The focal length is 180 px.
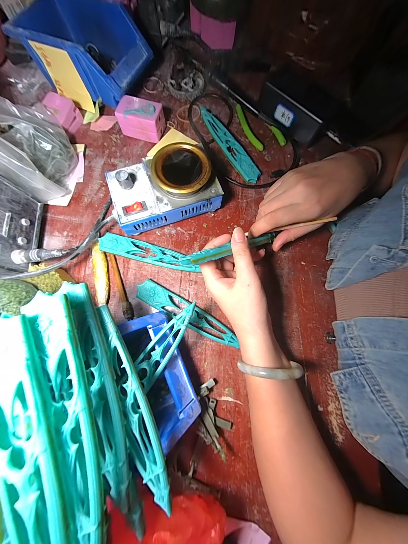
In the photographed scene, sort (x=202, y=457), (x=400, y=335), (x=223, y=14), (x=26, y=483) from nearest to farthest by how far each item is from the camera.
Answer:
1. (x=26, y=483)
2. (x=400, y=335)
3. (x=202, y=457)
4. (x=223, y=14)

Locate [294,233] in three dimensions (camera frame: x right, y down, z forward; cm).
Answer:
(12.2, -5.1, 24.3)

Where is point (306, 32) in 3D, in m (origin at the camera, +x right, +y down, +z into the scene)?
(0.181, -0.423, 0.319)

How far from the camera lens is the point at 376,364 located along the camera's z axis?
0.555 ft

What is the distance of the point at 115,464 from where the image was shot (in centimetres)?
13.0

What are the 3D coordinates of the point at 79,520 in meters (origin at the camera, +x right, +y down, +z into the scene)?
(-0.072, 0.144, 0.104)

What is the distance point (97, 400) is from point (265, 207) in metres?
0.261

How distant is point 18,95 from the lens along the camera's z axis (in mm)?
330

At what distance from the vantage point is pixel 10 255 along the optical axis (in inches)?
8.87

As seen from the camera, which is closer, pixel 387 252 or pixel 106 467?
pixel 106 467

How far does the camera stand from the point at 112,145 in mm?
321

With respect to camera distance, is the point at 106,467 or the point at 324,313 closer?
the point at 106,467

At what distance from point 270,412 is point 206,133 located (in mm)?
432

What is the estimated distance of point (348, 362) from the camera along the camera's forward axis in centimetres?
19.8

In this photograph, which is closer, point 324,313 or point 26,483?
point 26,483

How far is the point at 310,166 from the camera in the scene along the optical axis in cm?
22.2

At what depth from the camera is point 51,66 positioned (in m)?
0.297

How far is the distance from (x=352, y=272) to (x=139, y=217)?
0.268m

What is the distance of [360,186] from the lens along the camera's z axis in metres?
0.216

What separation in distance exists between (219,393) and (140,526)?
5.02 inches

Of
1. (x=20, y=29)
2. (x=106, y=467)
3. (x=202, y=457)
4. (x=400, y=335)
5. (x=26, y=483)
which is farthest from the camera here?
(x=20, y=29)

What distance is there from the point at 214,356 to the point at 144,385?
9.7cm

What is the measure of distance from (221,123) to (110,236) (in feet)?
0.910
